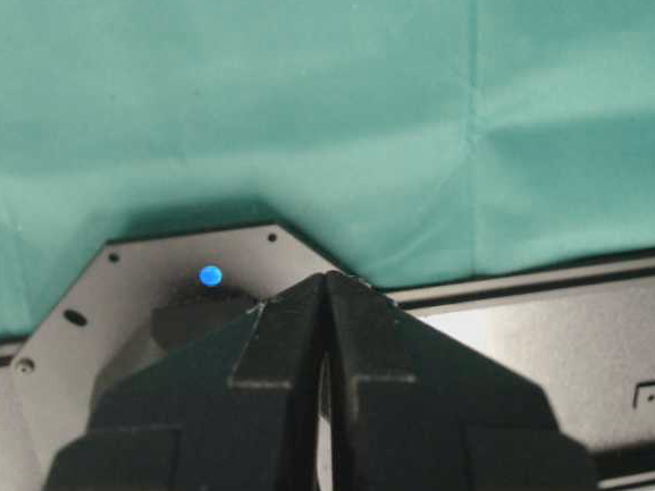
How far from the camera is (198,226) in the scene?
0.377m

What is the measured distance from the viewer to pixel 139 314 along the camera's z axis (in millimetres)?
370

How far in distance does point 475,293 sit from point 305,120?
147 millimetres

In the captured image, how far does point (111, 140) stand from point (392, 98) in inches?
5.41

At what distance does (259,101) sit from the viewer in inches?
14.02

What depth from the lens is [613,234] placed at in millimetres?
436

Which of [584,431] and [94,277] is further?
[584,431]

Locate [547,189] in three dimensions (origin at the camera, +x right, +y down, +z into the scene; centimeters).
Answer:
(12.3, -3.1, 41.2)

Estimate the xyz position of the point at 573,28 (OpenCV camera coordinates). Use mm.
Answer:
(124, -109, 373)

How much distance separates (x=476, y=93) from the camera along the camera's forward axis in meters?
0.377

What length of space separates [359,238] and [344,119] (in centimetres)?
6.8

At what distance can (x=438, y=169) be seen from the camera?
15.45 inches

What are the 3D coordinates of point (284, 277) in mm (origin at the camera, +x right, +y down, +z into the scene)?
(-22, 16, 379)

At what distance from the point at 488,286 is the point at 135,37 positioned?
236mm

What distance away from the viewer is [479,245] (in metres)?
0.419

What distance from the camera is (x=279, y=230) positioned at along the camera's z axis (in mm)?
365

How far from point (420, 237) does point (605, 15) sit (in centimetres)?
14.7

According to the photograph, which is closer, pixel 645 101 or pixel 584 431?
pixel 645 101

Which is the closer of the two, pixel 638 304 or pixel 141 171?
pixel 141 171

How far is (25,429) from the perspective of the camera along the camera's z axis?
0.413m

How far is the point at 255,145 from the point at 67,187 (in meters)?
0.093

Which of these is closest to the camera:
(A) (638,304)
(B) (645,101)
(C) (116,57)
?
(C) (116,57)

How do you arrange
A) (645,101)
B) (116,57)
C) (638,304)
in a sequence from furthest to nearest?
(638,304) > (645,101) > (116,57)
